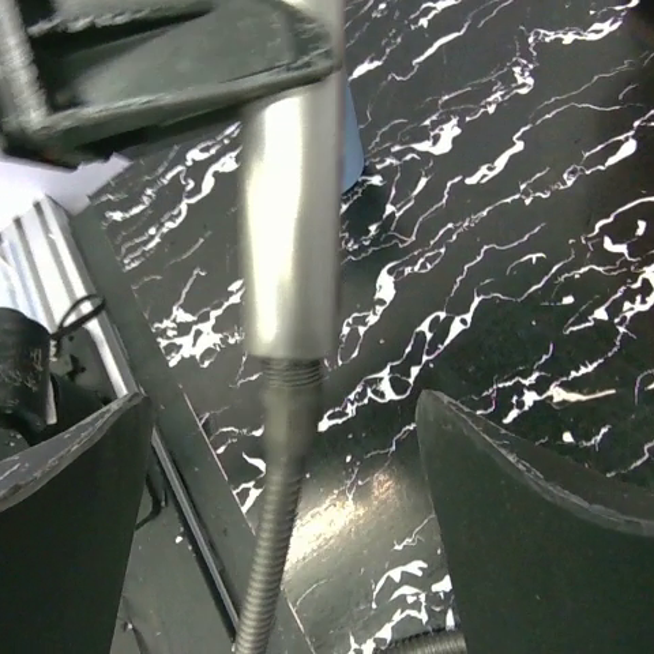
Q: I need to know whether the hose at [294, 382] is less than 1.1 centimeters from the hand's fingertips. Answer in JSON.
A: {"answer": false}
